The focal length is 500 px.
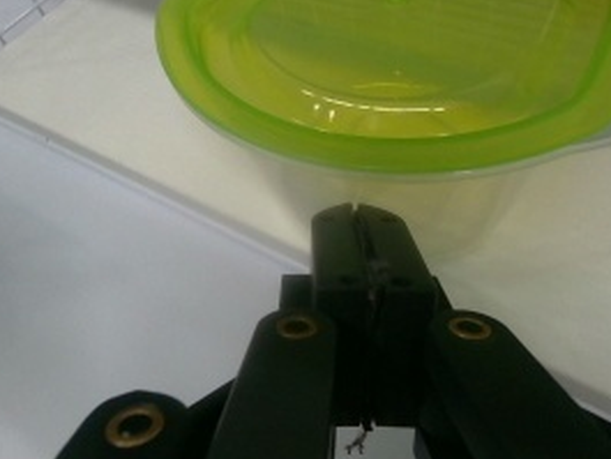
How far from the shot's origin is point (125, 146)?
7.26 inches

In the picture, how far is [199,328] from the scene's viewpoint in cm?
15.5

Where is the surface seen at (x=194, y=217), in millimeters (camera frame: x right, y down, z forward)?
(-39, -4, 176)

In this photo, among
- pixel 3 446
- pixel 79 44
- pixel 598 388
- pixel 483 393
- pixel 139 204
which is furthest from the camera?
pixel 79 44

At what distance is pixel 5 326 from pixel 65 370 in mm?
30

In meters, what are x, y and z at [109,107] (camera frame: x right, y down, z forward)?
(-0.078, -0.048, 0.197)

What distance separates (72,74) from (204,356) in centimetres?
14.0

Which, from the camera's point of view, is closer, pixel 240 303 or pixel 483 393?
pixel 483 393

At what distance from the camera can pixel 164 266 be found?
0.169 m

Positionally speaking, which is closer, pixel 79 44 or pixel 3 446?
pixel 3 446

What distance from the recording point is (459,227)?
5.72 inches

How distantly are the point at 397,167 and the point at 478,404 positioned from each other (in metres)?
0.073

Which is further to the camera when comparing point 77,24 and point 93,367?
point 77,24

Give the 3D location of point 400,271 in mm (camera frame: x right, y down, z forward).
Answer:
(15, 7, 82)

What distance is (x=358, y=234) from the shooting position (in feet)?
0.320

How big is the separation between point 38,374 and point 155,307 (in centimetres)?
4.0

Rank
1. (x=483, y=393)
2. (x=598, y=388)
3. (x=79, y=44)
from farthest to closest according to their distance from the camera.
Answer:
(x=79, y=44), (x=598, y=388), (x=483, y=393)

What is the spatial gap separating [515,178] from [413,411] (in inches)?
3.73

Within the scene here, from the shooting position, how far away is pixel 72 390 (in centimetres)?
14.9

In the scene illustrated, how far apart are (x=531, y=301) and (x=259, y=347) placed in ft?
0.296

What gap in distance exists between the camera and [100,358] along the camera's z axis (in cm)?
15.3

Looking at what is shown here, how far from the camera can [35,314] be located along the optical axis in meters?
0.165

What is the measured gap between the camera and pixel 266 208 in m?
0.160
